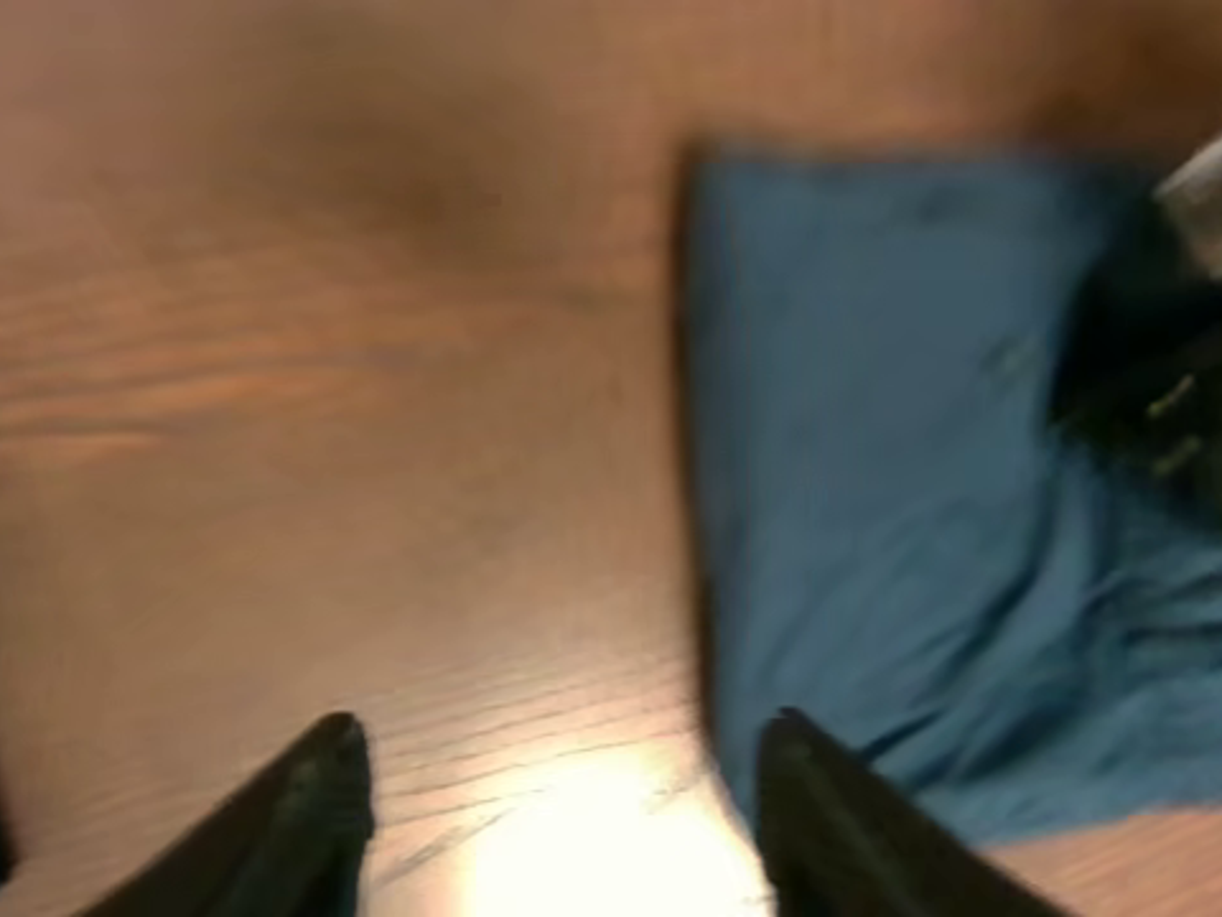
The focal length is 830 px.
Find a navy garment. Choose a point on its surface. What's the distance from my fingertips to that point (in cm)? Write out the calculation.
Where the fingertips would meet: at (555, 752), depth ~ 9.5 cm
Navy garment: at (1047, 645), depth ~ 35.1 cm
Forward = object depth - fingertip depth = 35.1 - 9.5 = 25.6 cm
Right of the fingertips ~ 20.8 cm
Down from the fingertips ~ 4.6 cm
Straight-line distance = sqrt(forward**2 + right**2 + down**2) = sqrt(25.6**2 + 20.8**2 + 4.6**2) = 33.3 cm
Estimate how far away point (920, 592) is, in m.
0.35
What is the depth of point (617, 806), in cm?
33.0
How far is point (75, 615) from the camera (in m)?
0.32
